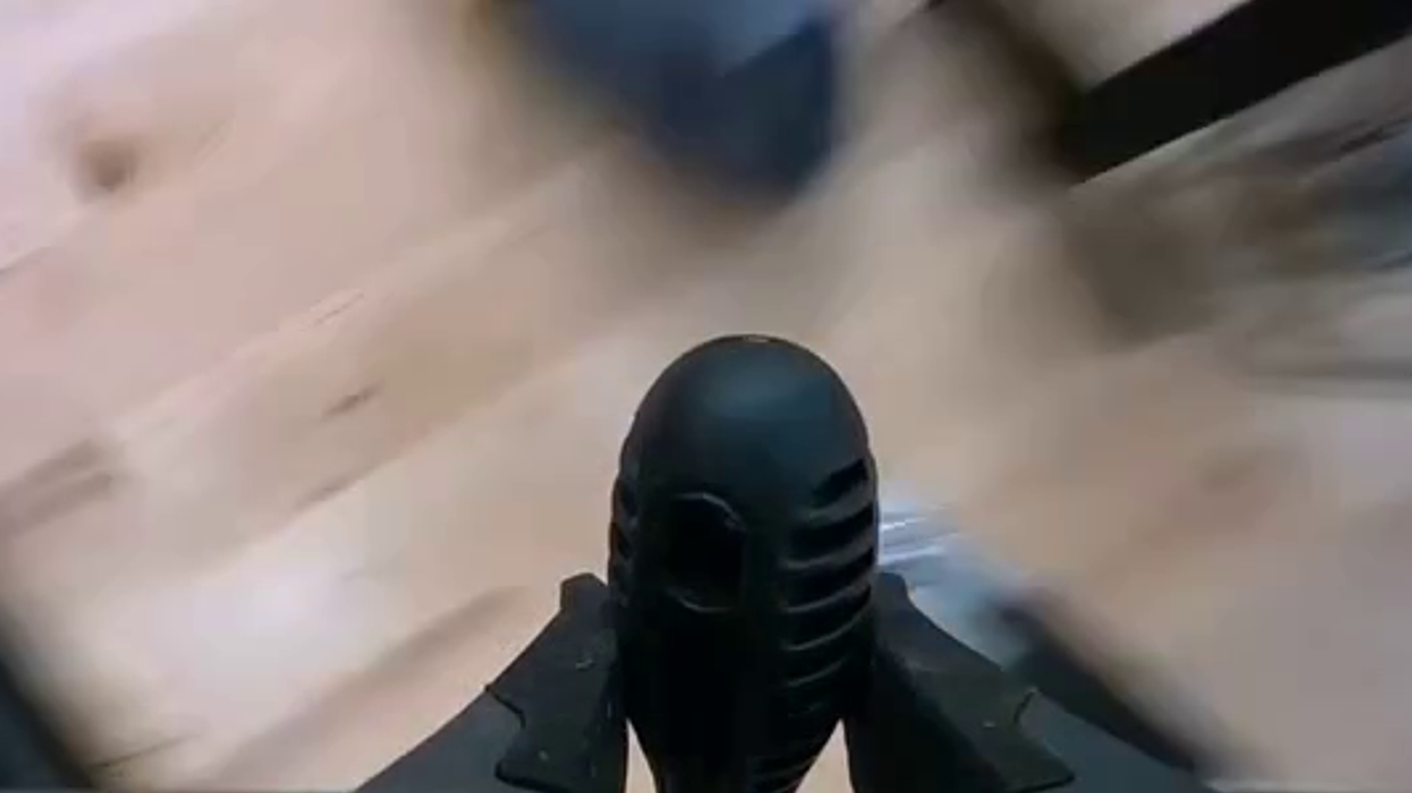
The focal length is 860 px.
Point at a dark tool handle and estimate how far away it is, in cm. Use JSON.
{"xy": [747, 497], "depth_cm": 7.8}
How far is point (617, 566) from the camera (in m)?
0.090
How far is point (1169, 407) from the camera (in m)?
0.259
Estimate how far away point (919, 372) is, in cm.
24.2
